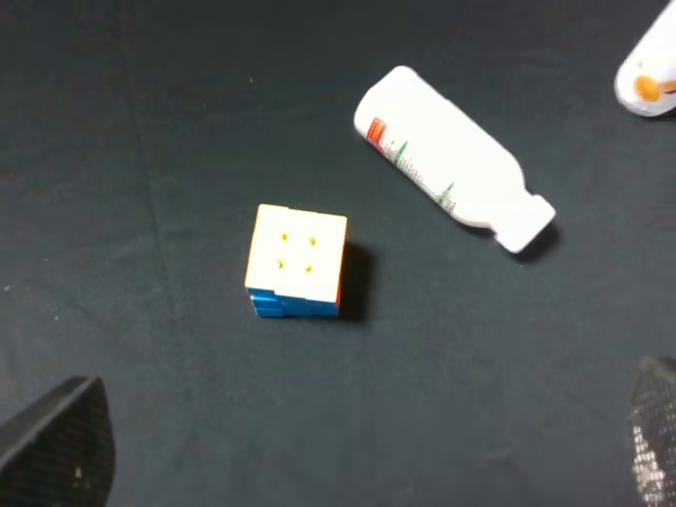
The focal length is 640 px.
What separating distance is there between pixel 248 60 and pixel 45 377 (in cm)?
26.9

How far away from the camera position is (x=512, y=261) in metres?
0.46

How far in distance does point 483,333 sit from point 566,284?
0.07 meters

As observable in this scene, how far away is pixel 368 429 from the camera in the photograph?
0.42 m

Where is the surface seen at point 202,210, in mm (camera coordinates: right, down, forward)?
(-96, -29, 458)

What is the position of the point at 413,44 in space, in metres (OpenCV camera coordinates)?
(0.060, -0.162, 0.509)

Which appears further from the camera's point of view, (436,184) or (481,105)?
(481,105)

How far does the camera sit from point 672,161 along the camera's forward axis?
1.597 ft

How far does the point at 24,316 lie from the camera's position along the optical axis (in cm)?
43.0

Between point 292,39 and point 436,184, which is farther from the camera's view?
point 292,39

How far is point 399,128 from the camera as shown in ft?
1.43

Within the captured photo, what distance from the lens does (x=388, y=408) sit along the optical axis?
1.387ft

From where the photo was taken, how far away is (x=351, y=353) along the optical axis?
433 millimetres

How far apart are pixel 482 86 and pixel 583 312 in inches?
7.36

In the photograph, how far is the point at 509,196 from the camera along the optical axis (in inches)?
16.90

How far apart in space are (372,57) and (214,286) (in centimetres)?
21.7

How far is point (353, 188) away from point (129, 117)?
0.17 m

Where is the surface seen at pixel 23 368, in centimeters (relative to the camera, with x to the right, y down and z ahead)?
(-20.3, 7.6, 42.0)

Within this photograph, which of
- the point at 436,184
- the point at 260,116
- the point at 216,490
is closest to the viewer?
the point at 216,490

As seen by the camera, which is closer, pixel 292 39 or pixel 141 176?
pixel 141 176

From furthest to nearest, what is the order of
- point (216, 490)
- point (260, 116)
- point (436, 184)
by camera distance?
1. point (260, 116)
2. point (436, 184)
3. point (216, 490)

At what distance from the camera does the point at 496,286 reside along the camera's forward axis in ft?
1.48

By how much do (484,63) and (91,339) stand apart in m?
0.35
